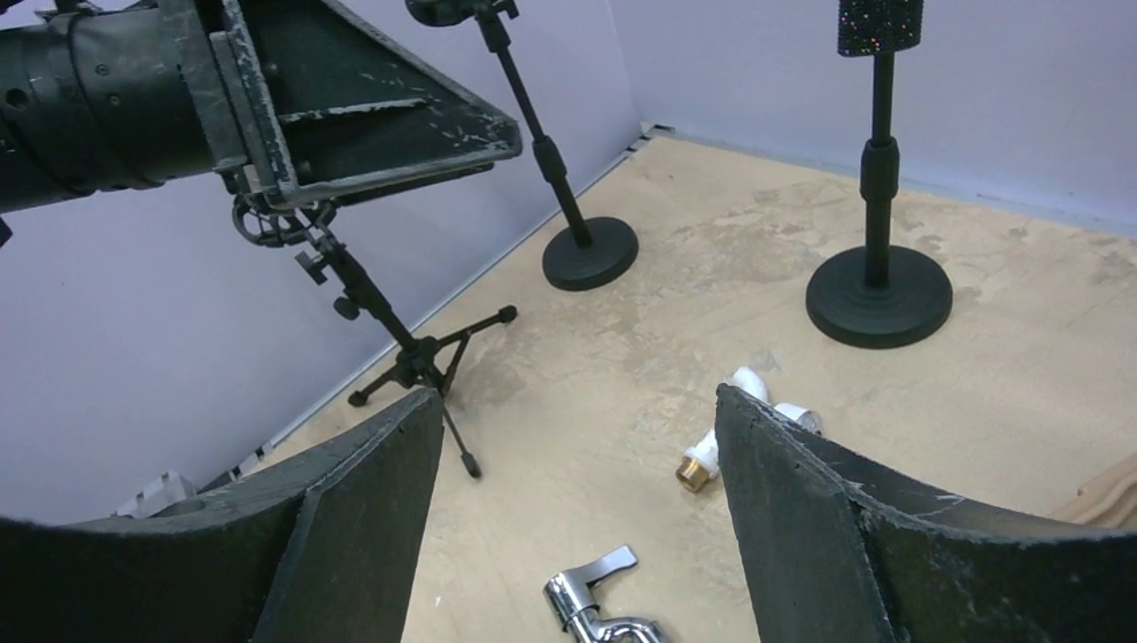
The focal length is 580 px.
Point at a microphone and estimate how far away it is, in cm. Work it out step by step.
Pixel: (862, 36)
Endpoints: (840, 28), (920, 28)
Size in the image = 920 - 840 = 80 px
Actual size ≈ 3.7 cm
Distance = focal length × actual size / size in the image = 580 × 3.7 / 80 = 26.8 cm
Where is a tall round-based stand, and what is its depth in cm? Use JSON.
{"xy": [878, 294], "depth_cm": 47.1}
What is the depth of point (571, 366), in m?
0.552
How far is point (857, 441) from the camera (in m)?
0.411
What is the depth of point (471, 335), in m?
0.587
